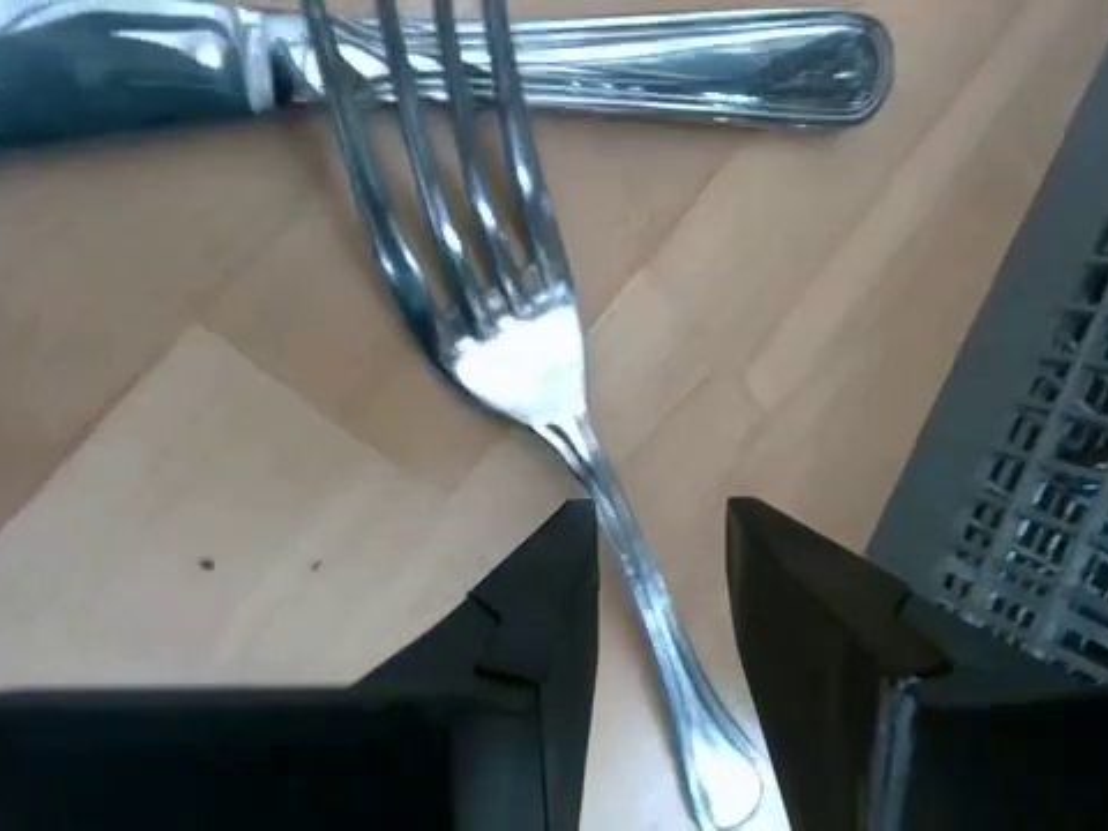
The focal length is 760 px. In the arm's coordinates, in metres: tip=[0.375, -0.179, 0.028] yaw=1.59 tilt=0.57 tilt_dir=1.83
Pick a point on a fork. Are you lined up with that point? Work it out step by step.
Fork: pixel (518, 347)
Spot straight below the gripper: (554, 487)
Offset right in the picture ≈ -0.007 m
Offset up in the picture ≈ 0.026 m
Picture right, in the arm's axes = (cos(yaw), sin(yaw)) = (cos(1.59), sin(1.59)) = (-0.019, 1.000)
Picture up, in the arm's axes = (-sin(yaw), cos(yaw)) = (-1.000, -0.019)
Move = offset right × picture right + offset up × picture up = -0.007 × (-0.019, 1.000) + 0.026 × (-1.000, -0.019) = (-0.026, -0.007) m
Target = tip + move = (0.375, -0.179) + (-0.026, -0.007) = (0.349, -0.186) m
Distance to move = √((-0.026)² + (-0.007)²) = 0.027 m
Lined up (within 0.02 m)? 0.027 ≥ 0.02, so no
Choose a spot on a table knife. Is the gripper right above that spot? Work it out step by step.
Table knife: pixel (541, 58)
Spot straight below the gripper: (554, 487)
Offset right in the picture ≈ -0.005 m
Offset up in the picture ≈ 0.069 m
Picture right, in the arm's axes = (cos(yaw), sin(yaw)) = (cos(1.59), sin(1.59)) = (-0.019, 1.000)
Picture up, in the arm's axes = (-sin(yaw), cos(yaw)) = (-1.000, -0.019)
Move = offset right × picture right + offset up × picture up = -0.005 × (-0.019, 1.000) + 0.069 × (-1.000, -0.019) = (-0.069, -0.006) m
Target = tip + move = (0.375, -0.179) + (-0.069, -0.006) = (0.306, -0.185) m
Distance to move = √((-0.069)² + (-0.006)²) = 0.069 m
Lined up (within 0.02 m)? 0.069 ≥ 0.02, so no
